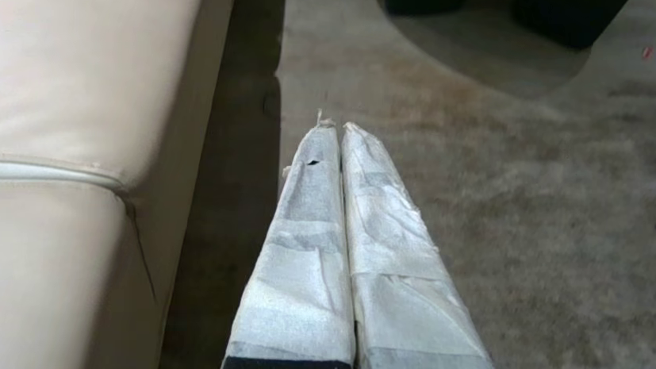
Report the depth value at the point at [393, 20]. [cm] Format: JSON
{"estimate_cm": 143.2}
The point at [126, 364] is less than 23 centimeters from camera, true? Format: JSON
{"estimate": false}
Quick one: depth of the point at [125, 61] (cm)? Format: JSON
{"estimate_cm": 51.2}
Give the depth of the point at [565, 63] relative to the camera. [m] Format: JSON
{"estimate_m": 1.364}
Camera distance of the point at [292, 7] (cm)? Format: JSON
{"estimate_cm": 142.9}
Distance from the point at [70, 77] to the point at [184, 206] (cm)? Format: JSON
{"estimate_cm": 22.6}
